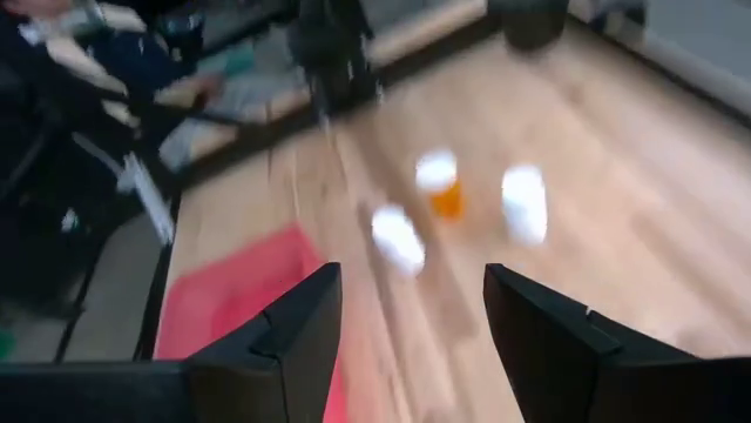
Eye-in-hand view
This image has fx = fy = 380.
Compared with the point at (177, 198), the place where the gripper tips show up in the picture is lower.
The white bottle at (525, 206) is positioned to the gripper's right.
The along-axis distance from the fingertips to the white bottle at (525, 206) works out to 24.0cm.
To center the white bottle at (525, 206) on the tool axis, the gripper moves 12.4cm to the right and 6.5cm down.
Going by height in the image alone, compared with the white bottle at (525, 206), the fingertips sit lower.
